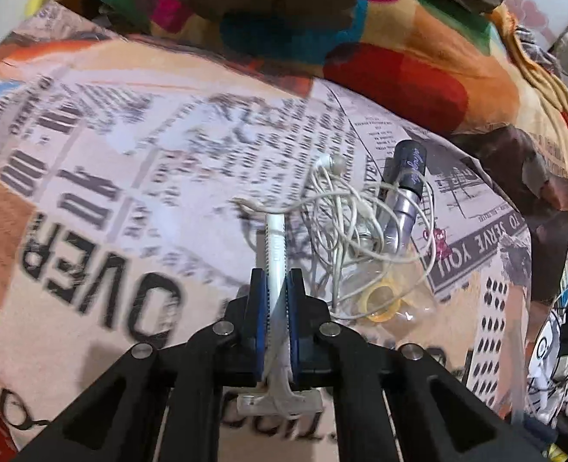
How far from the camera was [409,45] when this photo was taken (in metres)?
0.218

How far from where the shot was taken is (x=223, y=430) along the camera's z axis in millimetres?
109

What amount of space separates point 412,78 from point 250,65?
18.4cm

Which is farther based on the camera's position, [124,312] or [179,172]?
[179,172]

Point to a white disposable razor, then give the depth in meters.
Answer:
(275, 243), 0.135 meters

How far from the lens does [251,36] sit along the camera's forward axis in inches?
9.82

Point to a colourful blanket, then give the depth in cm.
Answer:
(386, 75), 24.5 cm

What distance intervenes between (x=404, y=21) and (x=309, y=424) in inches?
14.28

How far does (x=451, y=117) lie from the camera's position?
0.814ft

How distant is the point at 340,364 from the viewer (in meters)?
0.068

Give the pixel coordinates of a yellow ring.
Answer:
(384,300)

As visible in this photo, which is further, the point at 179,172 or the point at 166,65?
the point at 166,65

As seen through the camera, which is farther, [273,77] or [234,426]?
[273,77]

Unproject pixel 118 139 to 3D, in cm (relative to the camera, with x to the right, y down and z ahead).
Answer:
(-11.5, -6.1, 15.0)

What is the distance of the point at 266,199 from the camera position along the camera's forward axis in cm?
15.6

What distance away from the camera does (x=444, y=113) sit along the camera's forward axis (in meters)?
0.248

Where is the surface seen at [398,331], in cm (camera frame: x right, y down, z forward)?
(7.1, 6.4, 14.7)

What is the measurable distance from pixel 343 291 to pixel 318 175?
0.072 meters

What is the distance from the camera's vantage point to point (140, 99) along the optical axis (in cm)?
16.4

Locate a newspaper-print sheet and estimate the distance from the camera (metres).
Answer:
(105,191), 0.137 metres

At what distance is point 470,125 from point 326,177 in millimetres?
235
